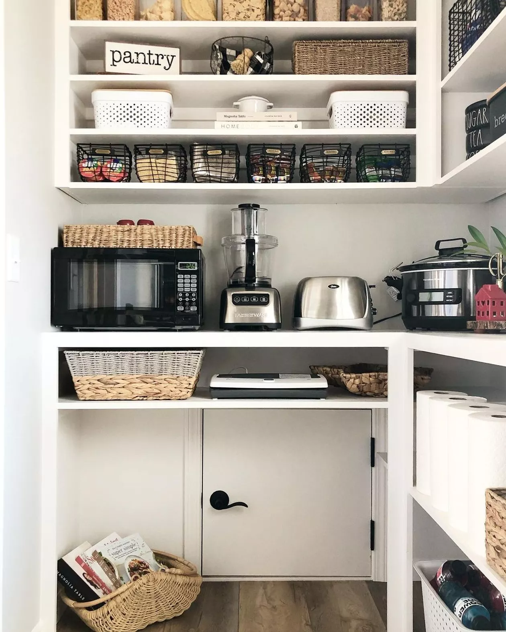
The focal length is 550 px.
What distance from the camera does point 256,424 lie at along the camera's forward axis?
207 cm

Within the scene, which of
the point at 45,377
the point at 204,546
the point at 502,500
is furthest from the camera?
the point at 204,546

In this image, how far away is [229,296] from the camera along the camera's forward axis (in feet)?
6.13

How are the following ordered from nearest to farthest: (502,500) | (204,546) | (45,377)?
1. (502,500)
2. (45,377)
3. (204,546)

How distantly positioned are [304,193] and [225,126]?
36 cm

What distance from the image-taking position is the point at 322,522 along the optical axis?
81.4 inches

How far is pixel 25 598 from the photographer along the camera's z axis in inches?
61.1

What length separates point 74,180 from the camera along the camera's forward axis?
6.45ft

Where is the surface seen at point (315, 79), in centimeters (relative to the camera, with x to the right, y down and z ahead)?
(21, -80, 183)

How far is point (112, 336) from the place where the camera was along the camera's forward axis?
1.72 m

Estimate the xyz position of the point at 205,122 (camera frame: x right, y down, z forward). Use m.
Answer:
(-0.18, -0.75, 2.12)

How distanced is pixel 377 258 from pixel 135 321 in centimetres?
99

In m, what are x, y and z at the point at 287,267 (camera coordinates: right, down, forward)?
(0.14, -0.19, 2.16)

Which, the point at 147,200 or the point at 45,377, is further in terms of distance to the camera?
the point at 147,200

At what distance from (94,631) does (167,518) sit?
47 centimetres

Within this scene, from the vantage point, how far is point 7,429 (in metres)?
1.41

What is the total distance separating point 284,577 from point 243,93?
1.79 metres

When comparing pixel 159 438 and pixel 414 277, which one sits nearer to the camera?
pixel 414 277

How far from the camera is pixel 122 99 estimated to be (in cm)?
184

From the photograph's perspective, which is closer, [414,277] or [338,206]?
[414,277]

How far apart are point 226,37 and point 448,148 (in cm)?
84

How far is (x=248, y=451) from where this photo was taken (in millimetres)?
2066

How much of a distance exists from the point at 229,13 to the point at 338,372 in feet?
4.20
